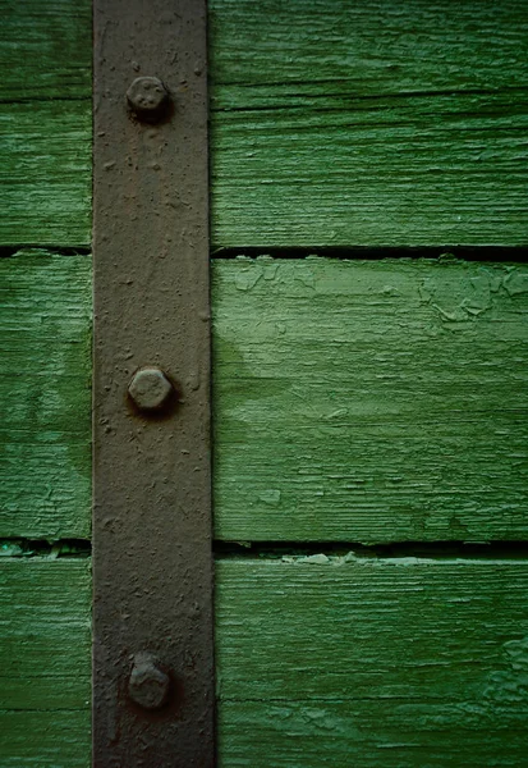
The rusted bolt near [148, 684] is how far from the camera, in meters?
about 0.280 m
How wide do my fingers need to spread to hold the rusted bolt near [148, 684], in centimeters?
about 1.8 cm
